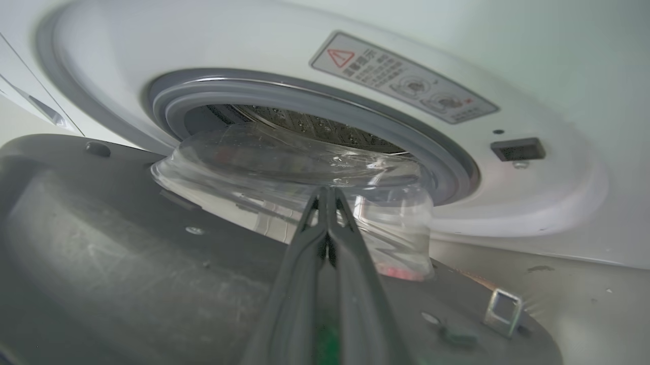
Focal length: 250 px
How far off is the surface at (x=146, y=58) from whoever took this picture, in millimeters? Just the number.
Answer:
155
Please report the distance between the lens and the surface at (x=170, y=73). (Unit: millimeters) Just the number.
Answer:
168
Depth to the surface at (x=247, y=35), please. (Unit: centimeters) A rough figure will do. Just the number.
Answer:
12
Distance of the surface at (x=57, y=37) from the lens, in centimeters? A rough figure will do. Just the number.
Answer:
14
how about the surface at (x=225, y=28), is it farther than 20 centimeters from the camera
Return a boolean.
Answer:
False
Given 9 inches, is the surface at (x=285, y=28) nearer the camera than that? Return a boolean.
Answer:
True
